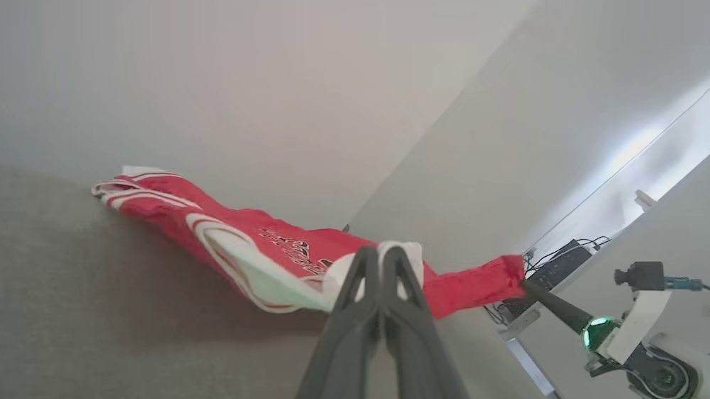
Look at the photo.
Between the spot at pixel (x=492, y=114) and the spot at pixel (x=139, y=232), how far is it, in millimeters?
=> Around 680 millimeters.
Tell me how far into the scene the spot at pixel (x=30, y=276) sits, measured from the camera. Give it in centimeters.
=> Around 20.6 centimeters.
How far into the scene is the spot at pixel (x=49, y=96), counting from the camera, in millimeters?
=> Around 405 millimeters.
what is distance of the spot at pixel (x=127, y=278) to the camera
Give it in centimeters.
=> Around 24.5 centimeters.
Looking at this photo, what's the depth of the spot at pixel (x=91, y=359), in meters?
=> Around 0.189 meters.
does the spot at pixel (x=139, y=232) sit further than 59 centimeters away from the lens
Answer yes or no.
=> No.
